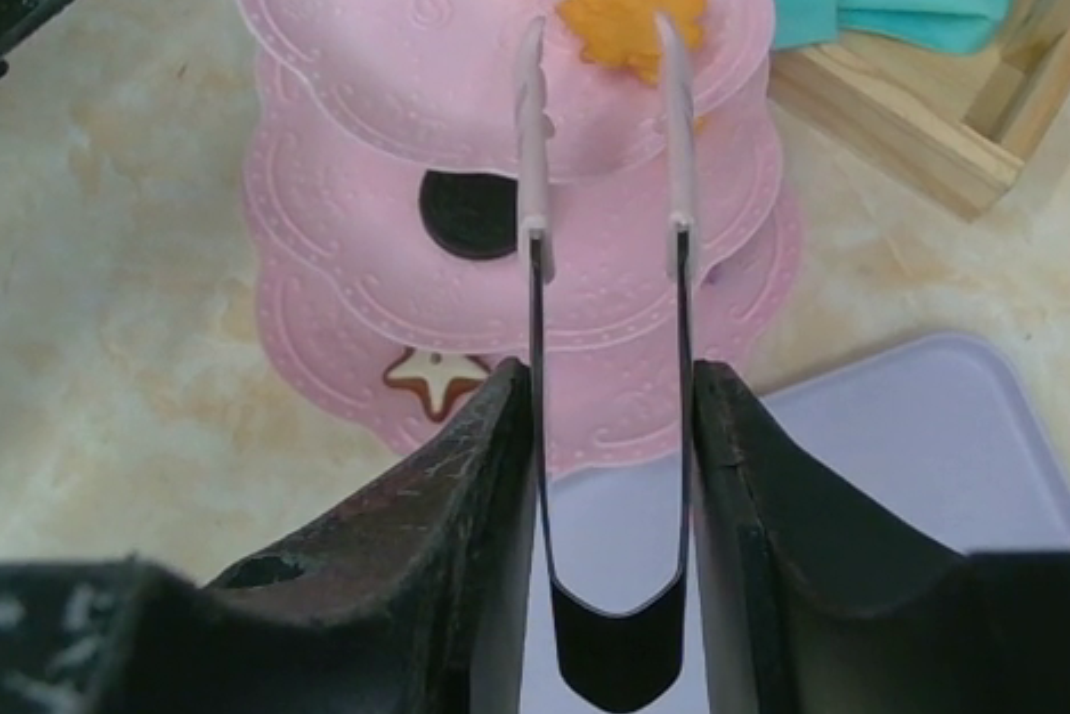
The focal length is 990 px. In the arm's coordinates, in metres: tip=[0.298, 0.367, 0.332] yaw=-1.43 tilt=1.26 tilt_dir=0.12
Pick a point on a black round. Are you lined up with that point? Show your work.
Black round: pixel (468, 201)
Going straight down, the gripper lands at: (569, 554)
Error right in the picture ~ -0.044 m
Error up in the picture ~ 0.111 m
Picture right, in the arm's axes = (cos(yaw), sin(yaw)) = (cos(-1.43), sin(-1.43)) = (0.140, -0.990)
Picture up, in the arm's axes = (-sin(yaw), cos(yaw)) = (0.990, 0.140)
Move = error right * picture right + error up * picture up = -0.044 * (0.140, -0.990) + 0.111 * (0.990, 0.140) = (0.104, 0.059) m
New position = tip + move = (0.298, 0.367) + (0.104, 0.059) = (0.402, 0.426) m
Length of the move = sqrt(0.104**2 + 0.059**2) = 0.120 m
Lined up (within 0.02 m)? 0.120 >= 0.02, so no
